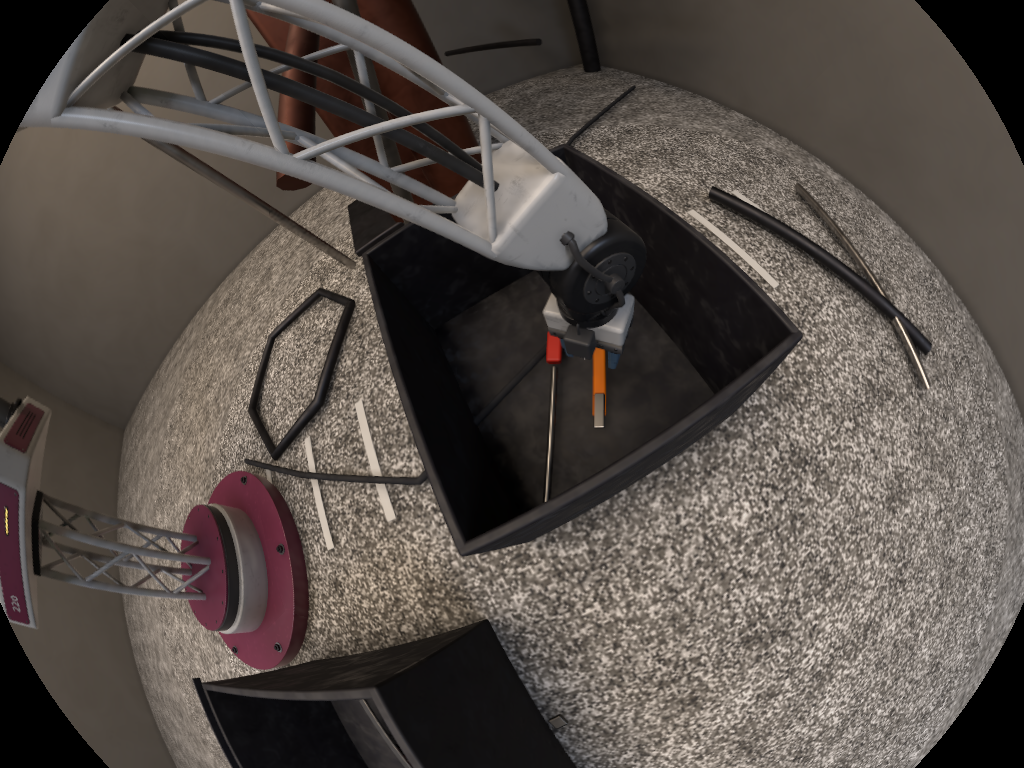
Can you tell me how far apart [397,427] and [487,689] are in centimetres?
50.2

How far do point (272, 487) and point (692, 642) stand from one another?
3.107 feet

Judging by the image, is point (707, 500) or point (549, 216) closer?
point (549, 216)

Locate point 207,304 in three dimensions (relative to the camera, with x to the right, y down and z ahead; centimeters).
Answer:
(-185.9, -48.5, 140.9)

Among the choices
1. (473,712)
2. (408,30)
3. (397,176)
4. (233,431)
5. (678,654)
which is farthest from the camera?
(233,431)

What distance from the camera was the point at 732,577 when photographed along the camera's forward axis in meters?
0.377

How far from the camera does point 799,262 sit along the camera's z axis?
20.82 inches

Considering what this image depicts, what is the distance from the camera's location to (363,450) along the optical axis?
0.650 meters

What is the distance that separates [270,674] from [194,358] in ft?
5.386

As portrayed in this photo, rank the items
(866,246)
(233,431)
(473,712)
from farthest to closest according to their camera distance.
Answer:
(233,431), (866,246), (473,712)

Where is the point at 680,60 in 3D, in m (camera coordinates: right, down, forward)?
(0.724, -1.390, 0.823)

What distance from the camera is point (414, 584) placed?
1.676 ft

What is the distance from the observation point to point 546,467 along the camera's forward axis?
51.2 centimetres

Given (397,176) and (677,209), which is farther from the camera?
(677,209)

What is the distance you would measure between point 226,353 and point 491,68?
189.5 centimetres

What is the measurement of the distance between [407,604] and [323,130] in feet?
6.322

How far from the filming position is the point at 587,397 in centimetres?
55.2

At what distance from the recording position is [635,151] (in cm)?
80.5

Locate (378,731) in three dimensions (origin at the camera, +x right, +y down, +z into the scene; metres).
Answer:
(-0.265, 0.690, 0.367)

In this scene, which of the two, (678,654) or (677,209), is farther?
(677,209)

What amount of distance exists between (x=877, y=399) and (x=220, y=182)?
4.579 feet

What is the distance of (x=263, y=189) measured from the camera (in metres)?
1.203

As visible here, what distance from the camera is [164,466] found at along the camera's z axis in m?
0.971
